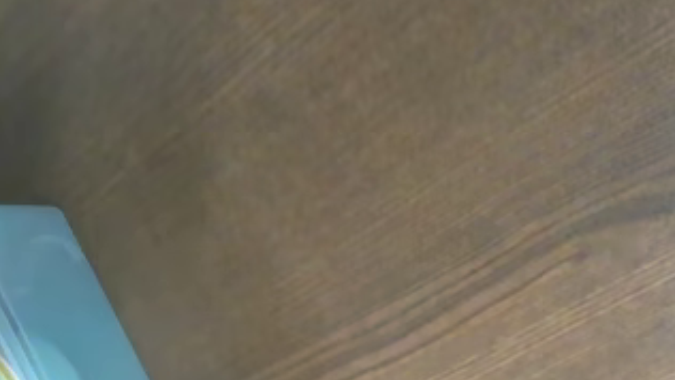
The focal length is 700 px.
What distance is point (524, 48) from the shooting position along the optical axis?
0.339 m

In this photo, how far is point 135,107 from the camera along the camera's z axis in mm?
422

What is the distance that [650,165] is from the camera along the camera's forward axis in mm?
320

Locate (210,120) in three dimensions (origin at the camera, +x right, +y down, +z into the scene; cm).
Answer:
(-7.3, -3.9, 40.4)

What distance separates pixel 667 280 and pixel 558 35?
0.411ft

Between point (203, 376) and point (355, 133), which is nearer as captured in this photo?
point (355, 133)

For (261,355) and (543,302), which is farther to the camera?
(261,355)

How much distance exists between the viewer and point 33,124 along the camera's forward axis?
453 mm

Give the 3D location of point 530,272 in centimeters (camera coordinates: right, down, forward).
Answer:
(9.5, 4.1, 34.1)

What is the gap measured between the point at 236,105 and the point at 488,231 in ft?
0.517

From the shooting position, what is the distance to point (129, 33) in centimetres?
42.2

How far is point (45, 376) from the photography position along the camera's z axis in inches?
13.72

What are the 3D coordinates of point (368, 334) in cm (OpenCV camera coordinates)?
(1.7, 7.9, 37.3)

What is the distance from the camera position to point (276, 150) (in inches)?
15.33

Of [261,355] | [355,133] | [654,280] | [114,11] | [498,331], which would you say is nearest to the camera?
[654,280]

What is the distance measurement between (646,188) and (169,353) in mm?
284

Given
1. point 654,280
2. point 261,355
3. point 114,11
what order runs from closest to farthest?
point 654,280 → point 261,355 → point 114,11

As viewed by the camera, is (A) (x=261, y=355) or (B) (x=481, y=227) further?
(A) (x=261, y=355)

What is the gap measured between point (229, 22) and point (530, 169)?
0.185m

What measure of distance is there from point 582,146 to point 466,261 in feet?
0.259

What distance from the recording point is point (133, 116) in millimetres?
423

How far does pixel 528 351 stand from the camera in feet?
1.123

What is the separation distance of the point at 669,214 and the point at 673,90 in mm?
56
